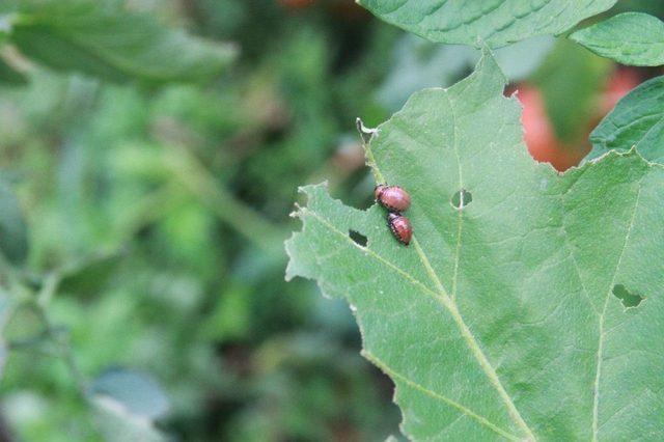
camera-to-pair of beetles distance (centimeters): 33
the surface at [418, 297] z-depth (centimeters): 32
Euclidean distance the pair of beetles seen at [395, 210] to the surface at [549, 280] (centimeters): 4
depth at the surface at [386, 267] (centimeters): 33
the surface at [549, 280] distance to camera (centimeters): 32
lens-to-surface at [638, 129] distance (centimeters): 33
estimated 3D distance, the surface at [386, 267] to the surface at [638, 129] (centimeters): 7
